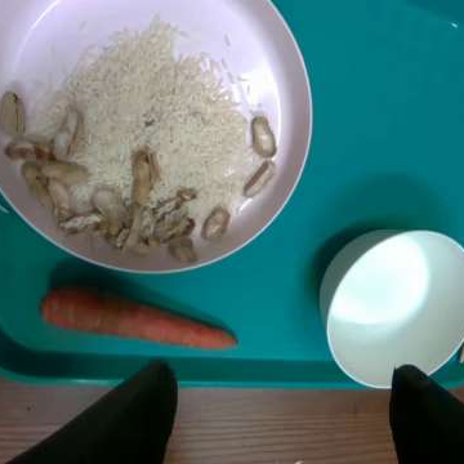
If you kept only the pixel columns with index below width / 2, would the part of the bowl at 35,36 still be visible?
Yes
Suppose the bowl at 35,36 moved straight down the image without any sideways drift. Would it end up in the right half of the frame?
No
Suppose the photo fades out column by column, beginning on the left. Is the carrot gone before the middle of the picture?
Yes
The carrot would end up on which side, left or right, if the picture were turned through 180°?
Right
